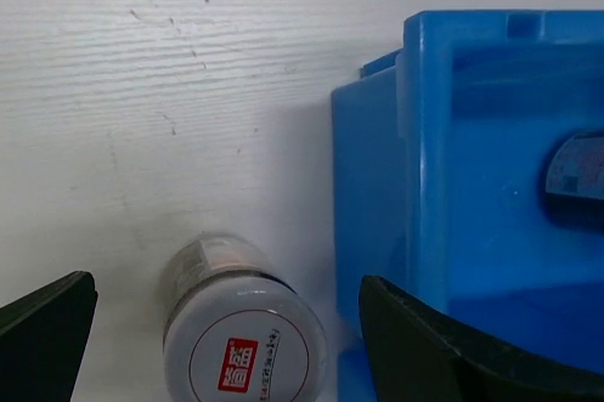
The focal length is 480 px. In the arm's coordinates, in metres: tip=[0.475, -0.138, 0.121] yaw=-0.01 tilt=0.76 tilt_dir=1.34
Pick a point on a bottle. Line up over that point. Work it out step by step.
Bottle: at (592, 173)
Where the gripper would land: (204, 253)
Error right in the image ≈ 0.202 m
Error up in the image ≈ 0.032 m
Image right, in the arm's axes = (cos(yaw), sin(yaw)) = (cos(-0.01), sin(-0.01)) = (1.000, -0.010)
Image up, in the arm's axes = (-sin(yaw), cos(yaw)) = (0.010, 1.000)
Move = error right × image right + error up × image up = 0.202 × (1.000, -0.010) + 0.032 × (0.010, 1.000) = (0.202, 0.030) m
Target = tip + move = (0.475, -0.138) + (0.202, 0.030) = (0.677, -0.108) m
Length of the move = √(0.202² + 0.030²) = 0.204 m
Lined up before the move (within 0.02 m)? 0.204 ≥ 0.02, so no
